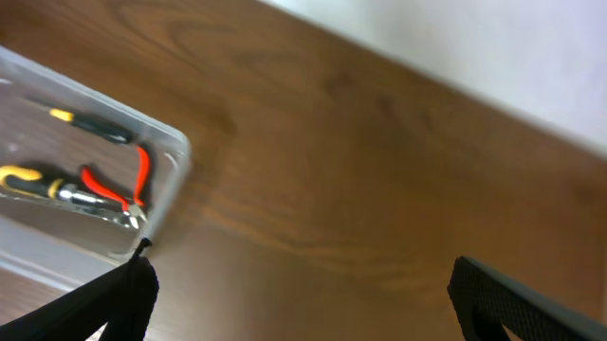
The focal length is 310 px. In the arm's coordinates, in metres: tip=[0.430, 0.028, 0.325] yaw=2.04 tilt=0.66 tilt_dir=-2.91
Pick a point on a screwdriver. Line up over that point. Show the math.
Screwdriver: pixel (91, 123)
Going straight down, the gripper lands at: (256, 244)
Gap right in the image ≈ -0.218 m
Gap up in the image ≈ 0.150 m
Image right, in the arm's axes = (cos(yaw), sin(yaw)) = (cos(2.04), sin(2.04)) = (-0.452, 0.892)
Image up, in the arm's axes = (-sin(yaw), cos(yaw)) = (-0.892, -0.452)
Move = gap right × image right + gap up × image up = -0.218 × (-0.452, 0.892) + 0.150 × (-0.892, -0.452) = (-0.035, -0.262) m
Goal = tip + move = (0.430, 0.028) + (-0.035, -0.262) = (0.395, -0.234) m
Distance to move = √((-0.035)² + (-0.262)²) = 0.264 m
Lined up already (within 0.02 m)? 0.264 ≥ 0.02, so no
